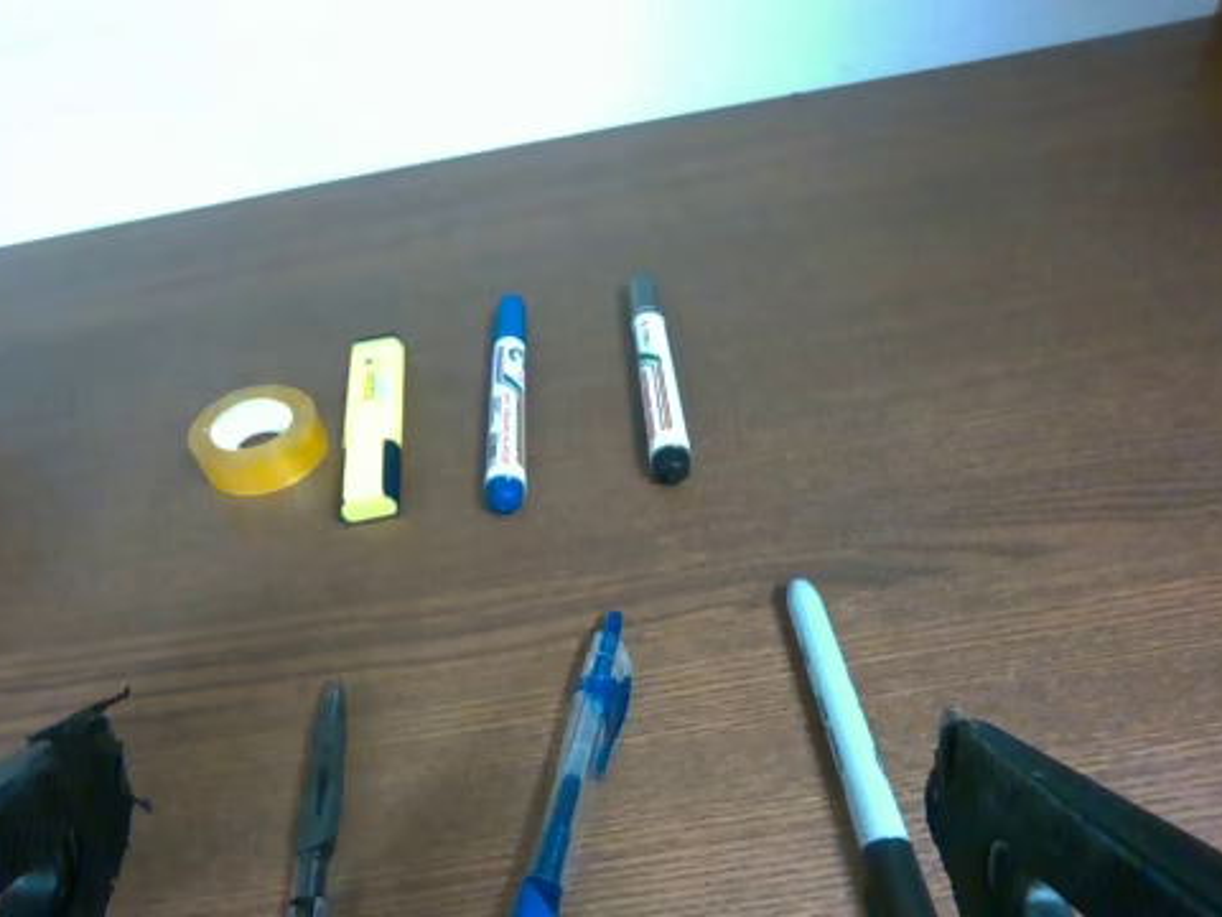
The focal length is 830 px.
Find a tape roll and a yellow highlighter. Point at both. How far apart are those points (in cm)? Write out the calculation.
Tape roll: at (255, 469), depth ~ 34.7 cm
Yellow highlighter: at (375, 398), depth ~ 36.8 cm
Difference across the image ~ 5.6 cm
Depth difference = 36.8 - 34.7 = 2.1 cm
Straight-line distance = sqrt(difference across the image**2 + depth difference**2) = sqrt(5.6**2 + 2.1**2) = 6.0 cm
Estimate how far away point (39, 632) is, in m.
0.31
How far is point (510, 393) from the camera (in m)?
0.35
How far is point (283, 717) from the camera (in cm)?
27.0
